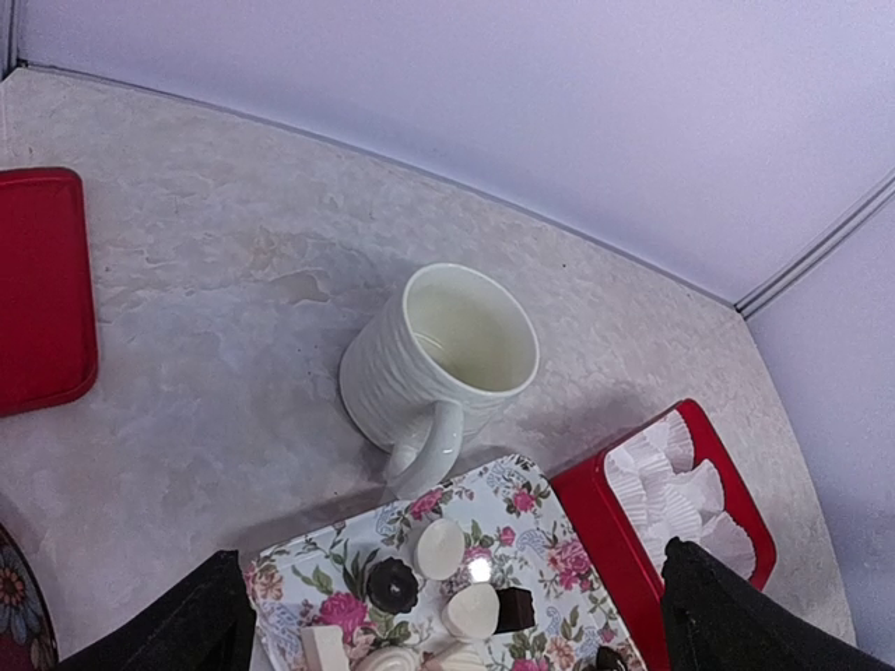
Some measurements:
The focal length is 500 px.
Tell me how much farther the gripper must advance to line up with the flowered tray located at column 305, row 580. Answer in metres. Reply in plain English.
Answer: The gripper's remaining advance to be level with the flowered tray located at column 305, row 580 is 0.085 metres.
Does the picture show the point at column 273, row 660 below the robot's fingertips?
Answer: Yes.
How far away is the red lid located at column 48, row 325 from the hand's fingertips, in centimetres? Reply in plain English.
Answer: Distance from the claw tips to the red lid located at column 48, row 325 is estimated at 26.7 centimetres.
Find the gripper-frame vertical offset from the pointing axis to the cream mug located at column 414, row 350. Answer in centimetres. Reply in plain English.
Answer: The TCP, moving up or down in the tool frame to center on the cream mug located at column 414, row 350, needs to go 2.7 centimetres down.
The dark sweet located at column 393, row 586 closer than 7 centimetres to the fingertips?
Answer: no
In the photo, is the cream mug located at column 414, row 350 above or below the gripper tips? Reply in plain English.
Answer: In the photo, the cream mug located at column 414, row 350 is above the gripper tips.
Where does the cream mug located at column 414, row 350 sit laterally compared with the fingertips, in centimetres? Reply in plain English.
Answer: The left/right gap between the gripper fingers and the cream mug located at column 414, row 350 measures 1.7 centimetres to the left.
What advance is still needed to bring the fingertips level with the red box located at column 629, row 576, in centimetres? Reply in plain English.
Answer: The approach-axis offset between the TCP and the red box located at column 629, row 576 is 12.2 centimetres.
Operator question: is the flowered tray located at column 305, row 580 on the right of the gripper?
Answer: no
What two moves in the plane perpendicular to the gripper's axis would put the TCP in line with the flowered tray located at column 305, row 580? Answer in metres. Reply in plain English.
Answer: The in-plane displacement from the gripper axis to the flowered tray located at column 305, row 580 amounts to 0.074 metres to the left and 0.124 metres down.
